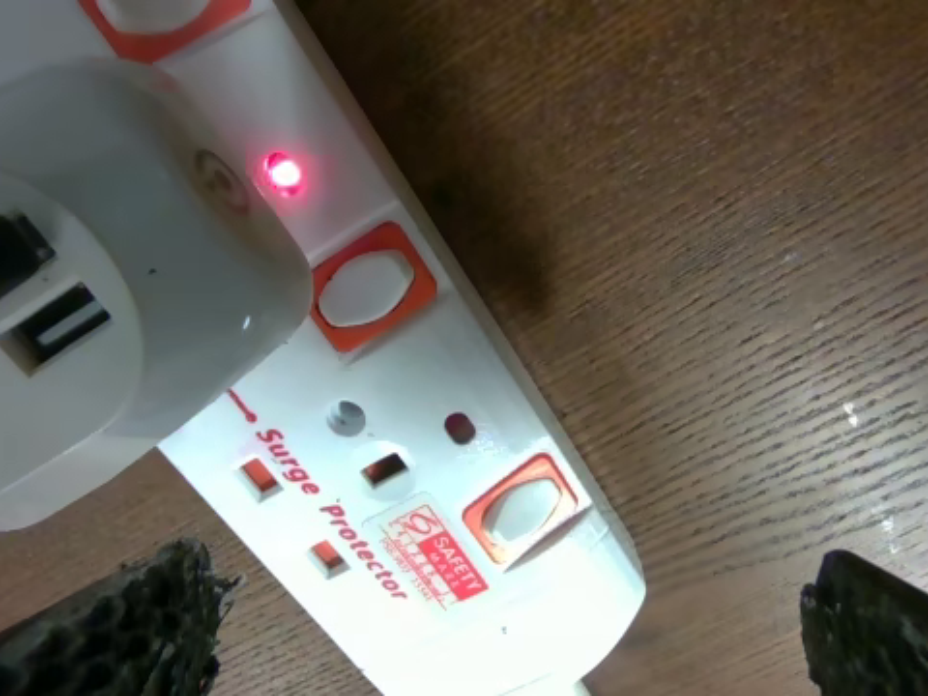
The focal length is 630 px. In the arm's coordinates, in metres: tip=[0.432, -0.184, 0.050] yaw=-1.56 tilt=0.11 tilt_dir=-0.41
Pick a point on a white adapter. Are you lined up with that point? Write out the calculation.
White adapter: pixel (62, 331)
Where the gripper would land: (511, 470)
Error right in the image: about -0.056 m
Error up in the image: about 0.041 m
Image right, in the arm's axes = (cos(yaw), sin(yaw)) = (cos(-1.56), sin(-1.56)) = (0.011, -1.000)
Image up, in the arm's axes = (-sin(yaw), cos(yaw)) = (1.000, 0.011)
Move = error right * image right + error up * image up = -0.056 * (0.011, -1.000) + 0.041 * (1.000, 0.011) = (0.040, 0.056) m
Goal = tip + move = (0.432, -0.184) + (0.040, 0.056) = (0.472, -0.128) m
Length of the move = sqrt(0.040^2 + 0.056^2) = 0.069 m
Lined up (within 0.02 m)? 0.069 >= 0.02, so no
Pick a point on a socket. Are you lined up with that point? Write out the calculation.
Socket: pixel (406, 464)
Where the gripper would land: (511, 470)
Error right in the image: about -0.020 m
Error up in the image: about 0.002 m
Image right, in the arm's axes = (cos(yaw), sin(yaw)) = (cos(-1.56), sin(-1.56)) = (0.011, -1.000)
Image up, in the arm's axes = (-sin(yaw), cos(yaw)) = (1.000, 0.011)
Move = error right * image right + error up * image up = -0.020 * (0.011, -1.000) + 0.002 * (1.000, 0.011) = (0.002, 0.020) m
Goal = tip + move = (0.432, -0.184) + (0.002, 0.020) = (0.434, -0.164) m
Length of the move = sqrt(0.002^2 + 0.020^2) = 0.02010 m
Lined up (within 0.02 m)? 0.02010 >= 0.02, so no
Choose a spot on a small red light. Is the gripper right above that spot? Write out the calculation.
Small red light: pixel (283, 174)
Where the gripper would land: (511, 470)
Error right in the image: about -0.037 m
Error up in the image: about 0.056 m
Image right, in the arm's axes = (cos(yaw), sin(yaw)) = (cos(-1.56), sin(-1.56)) = (0.011, -1.000)
Image up, in the arm's axes = (-sin(yaw), cos(yaw)) = (1.000, 0.011)
Move = error right * image right + error up * image up = -0.037 * (0.011, -1.000) + 0.056 * (1.000, 0.011) = (0.056, 0.038) m
Goal = tip + move = (0.432, -0.184) + (0.056, 0.038) = (0.488, -0.146) m
Length of the move = sqrt(0.056^2 + 0.038^2) = 0.068 m
Lined up (within 0.02 m)? 0.068 >= 0.02, so no
